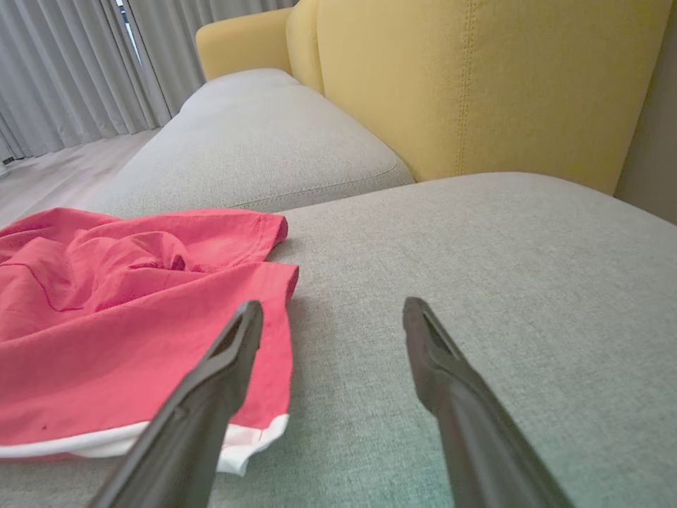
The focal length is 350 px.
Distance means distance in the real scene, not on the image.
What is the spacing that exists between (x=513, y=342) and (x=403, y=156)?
19.60 inches

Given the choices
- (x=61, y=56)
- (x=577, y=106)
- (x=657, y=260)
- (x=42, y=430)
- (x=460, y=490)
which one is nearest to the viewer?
(x=460, y=490)

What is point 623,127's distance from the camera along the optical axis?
50.8 cm

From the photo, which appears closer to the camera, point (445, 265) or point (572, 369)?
point (572, 369)

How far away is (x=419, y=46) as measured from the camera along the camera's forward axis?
515 mm

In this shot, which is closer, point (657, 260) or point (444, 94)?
point (657, 260)

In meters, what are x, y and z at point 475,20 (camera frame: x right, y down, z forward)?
(0.158, -0.269, 0.422)

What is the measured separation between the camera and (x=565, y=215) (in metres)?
0.286

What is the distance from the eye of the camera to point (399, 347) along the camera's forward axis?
176 mm

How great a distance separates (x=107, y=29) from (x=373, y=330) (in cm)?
372.9

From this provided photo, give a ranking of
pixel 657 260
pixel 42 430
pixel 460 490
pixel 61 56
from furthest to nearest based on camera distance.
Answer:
pixel 61 56 > pixel 657 260 > pixel 42 430 > pixel 460 490

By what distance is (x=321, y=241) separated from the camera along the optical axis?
0.924 ft

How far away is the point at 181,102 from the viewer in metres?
3.170

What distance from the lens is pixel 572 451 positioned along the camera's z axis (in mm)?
126

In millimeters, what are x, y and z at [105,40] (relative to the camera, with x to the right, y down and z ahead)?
(-1899, -1741, 2841)

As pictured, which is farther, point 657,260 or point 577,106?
point 577,106

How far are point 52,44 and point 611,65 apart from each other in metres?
3.816

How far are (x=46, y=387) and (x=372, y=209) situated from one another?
0.271m

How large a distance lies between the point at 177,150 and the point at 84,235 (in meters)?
0.456

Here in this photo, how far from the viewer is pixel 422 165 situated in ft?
1.871

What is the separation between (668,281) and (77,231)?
17.50 inches

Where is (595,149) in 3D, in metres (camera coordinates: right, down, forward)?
(0.371, -0.151, 0.517)

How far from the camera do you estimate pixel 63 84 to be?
291.0 centimetres
